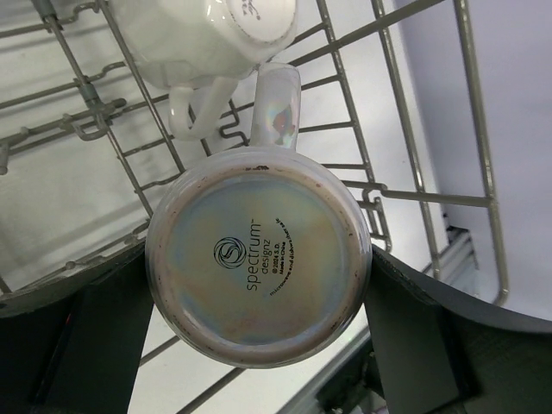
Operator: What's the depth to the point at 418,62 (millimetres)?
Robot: Approx. 486 millimetres.
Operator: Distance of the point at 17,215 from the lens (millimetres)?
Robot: Approx. 255 millimetres.
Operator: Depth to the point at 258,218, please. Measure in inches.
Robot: Approx. 4.9 inches.
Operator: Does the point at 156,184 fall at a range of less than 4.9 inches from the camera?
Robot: No.
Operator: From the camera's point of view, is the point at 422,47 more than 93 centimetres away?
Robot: No.
